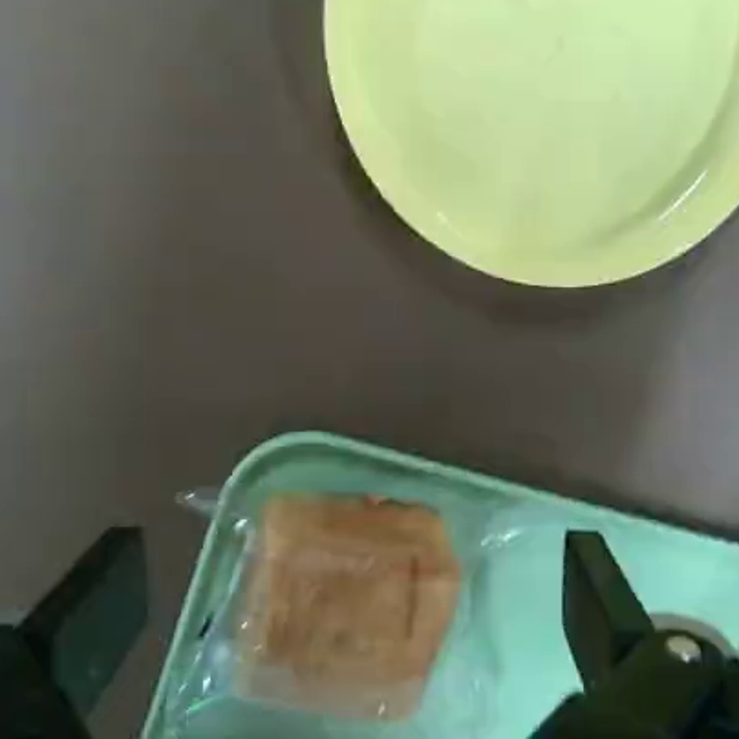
the corner pack left/right of gripper: left
tip-to-yellow plate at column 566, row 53 offset: 7.0 cm right, 13.2 cm up and 13.0 cm forward
the corner pack distance along gripper axis: 8.4 cm
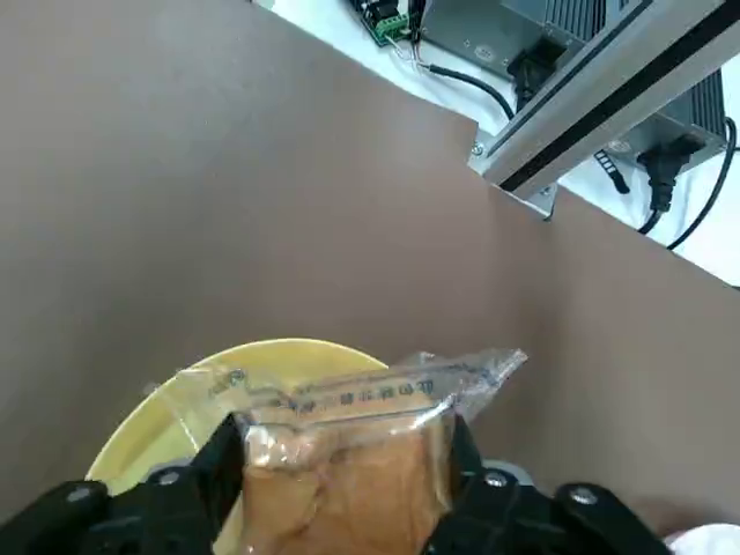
the yellow plate at column 152, row 428 left/right of gripper: left
tip-to-aluminium rail at column 601, row 104 offset: 12.8 cm right, 13.4 cm up and 9.8 cm forward
the yellow plate at column 152, row 428 distance along gripper axis: 4.6 cm
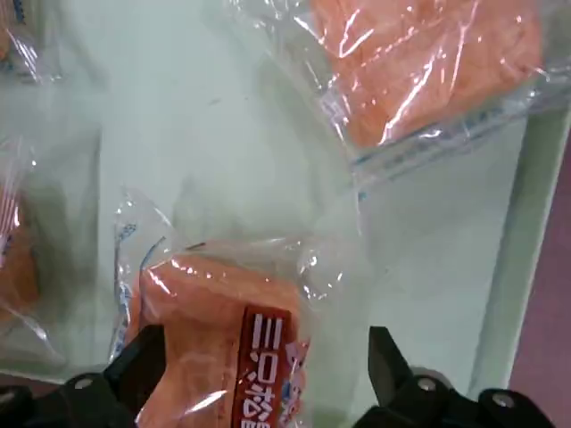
tip-to-red label at column 262, row 370 offset: 0.1 cm left, 0.8 cm down and 1.9 cm back
